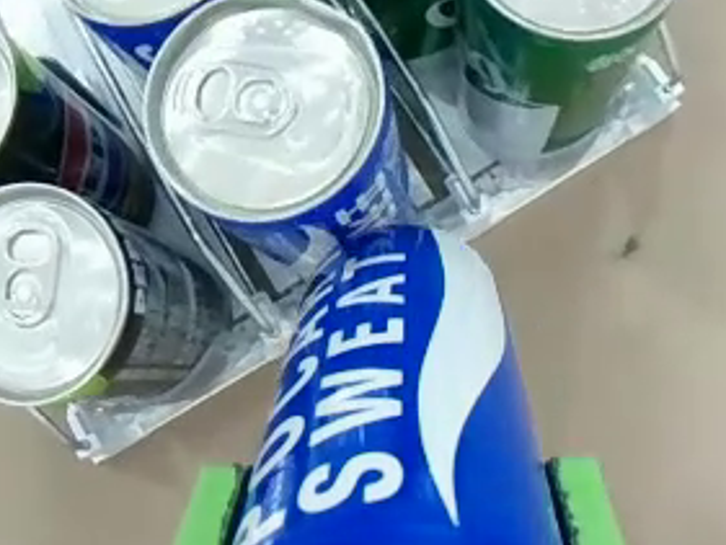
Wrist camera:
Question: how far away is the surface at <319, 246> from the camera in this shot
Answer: 21.0 cm

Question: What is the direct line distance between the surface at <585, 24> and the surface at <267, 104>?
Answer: 7.0 cm

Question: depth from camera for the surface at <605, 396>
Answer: 31.7 cm

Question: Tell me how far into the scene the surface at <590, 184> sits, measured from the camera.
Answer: 32.5 cm

